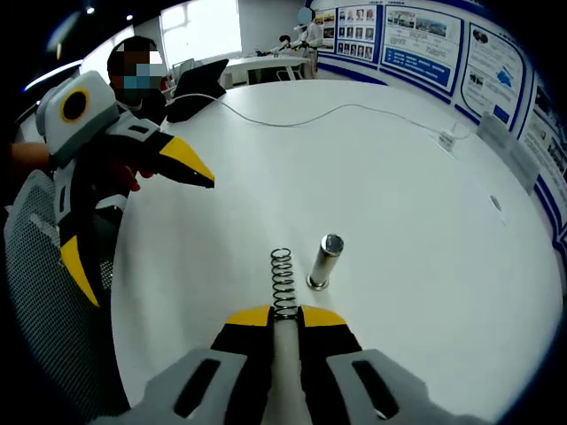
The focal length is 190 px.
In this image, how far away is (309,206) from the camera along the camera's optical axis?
174 millimetres

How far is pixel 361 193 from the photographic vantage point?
0.184 m

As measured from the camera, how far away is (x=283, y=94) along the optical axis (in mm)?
406

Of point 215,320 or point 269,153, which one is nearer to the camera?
point 215,320

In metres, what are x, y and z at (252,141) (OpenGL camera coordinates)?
(-0.051, 0.112, -0.250)

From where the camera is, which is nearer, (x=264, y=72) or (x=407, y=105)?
(x=407, y=105)

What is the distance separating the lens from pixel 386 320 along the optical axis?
0.356 feet

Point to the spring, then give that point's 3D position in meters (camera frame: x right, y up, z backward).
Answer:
(282,279), at (-0.004, -0.045, -0.133)

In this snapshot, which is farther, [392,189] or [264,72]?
[264,72]

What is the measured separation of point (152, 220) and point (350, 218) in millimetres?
205

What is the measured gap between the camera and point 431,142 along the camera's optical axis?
0.913 feet

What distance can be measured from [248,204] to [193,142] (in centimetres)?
18.3

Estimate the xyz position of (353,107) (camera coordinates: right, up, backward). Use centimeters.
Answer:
(14.9, 25.2, -35.1)

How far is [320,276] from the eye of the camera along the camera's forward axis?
0.360 ft

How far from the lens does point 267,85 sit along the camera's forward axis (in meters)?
0.491

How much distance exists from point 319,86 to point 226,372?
2.136 feet

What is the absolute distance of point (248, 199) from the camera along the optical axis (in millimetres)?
181

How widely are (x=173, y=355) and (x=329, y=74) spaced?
4092 mm
